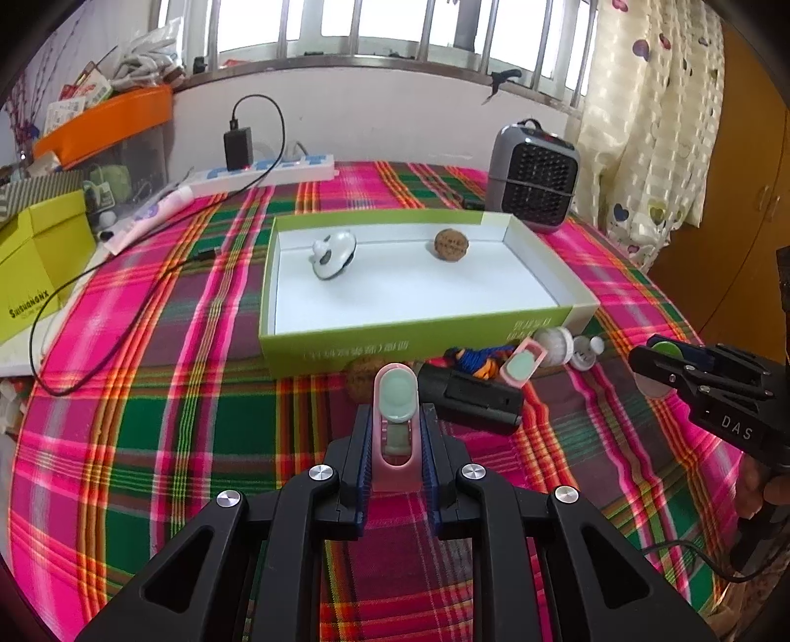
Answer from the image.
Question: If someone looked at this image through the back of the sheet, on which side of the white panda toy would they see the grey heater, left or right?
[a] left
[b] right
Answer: a

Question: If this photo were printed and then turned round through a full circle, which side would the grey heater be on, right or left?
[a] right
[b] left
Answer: a

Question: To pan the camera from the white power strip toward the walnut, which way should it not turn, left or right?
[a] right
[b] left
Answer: b

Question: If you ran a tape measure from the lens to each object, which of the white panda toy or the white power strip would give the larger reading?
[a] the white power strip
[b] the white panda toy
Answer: a

